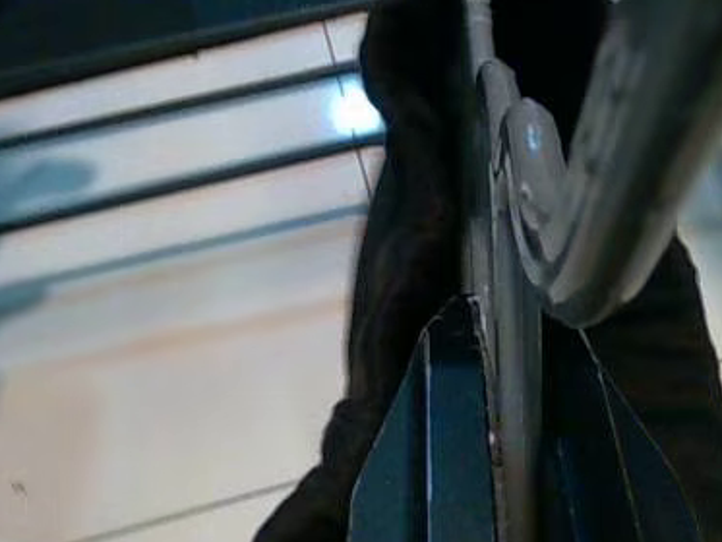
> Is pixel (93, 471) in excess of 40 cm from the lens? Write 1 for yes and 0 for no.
1
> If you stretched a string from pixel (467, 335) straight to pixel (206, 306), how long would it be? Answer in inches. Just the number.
34
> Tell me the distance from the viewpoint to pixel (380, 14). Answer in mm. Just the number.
133
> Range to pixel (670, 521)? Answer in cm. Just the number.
7
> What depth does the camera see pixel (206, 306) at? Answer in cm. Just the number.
91
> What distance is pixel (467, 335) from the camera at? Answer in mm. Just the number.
83
